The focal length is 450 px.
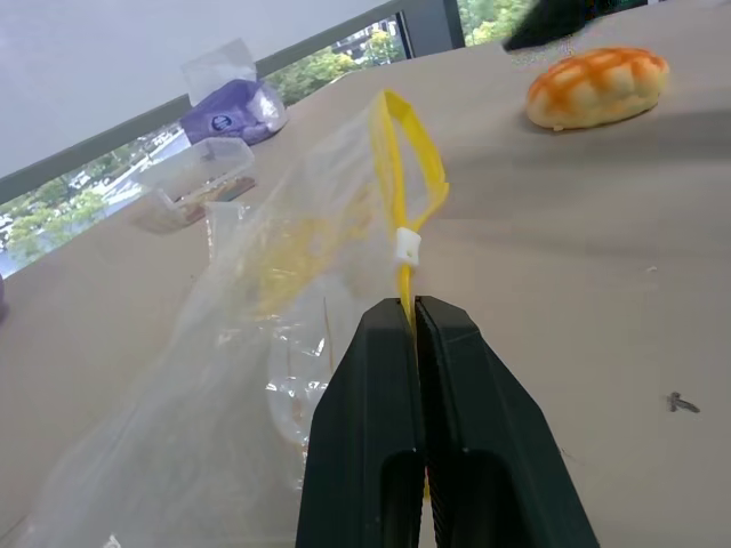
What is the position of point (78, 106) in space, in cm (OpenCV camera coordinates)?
(-39.8, -24.8, 62.1)

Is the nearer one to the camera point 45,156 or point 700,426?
point 700,426

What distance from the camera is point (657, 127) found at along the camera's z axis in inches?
10.72

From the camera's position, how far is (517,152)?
1.005ft

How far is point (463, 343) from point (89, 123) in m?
0.730

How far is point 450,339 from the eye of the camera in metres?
0.075

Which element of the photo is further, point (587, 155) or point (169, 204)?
point (169, 204)

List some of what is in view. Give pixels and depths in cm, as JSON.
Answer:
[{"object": "bun", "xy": [596, 87], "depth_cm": 28.3}]

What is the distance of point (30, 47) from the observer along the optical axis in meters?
0.574

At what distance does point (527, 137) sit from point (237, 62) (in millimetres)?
401

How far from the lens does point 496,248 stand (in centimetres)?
22.4

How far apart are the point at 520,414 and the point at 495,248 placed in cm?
16.9

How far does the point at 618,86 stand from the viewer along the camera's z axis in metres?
0.281

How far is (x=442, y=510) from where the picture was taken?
68mm

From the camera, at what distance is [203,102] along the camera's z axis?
563 millimetres

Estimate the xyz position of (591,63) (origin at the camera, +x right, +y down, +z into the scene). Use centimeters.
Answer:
(14.5, -14.2, 28.6)

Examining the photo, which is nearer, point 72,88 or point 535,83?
point 535,83

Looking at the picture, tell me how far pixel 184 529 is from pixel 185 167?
40.3 cm
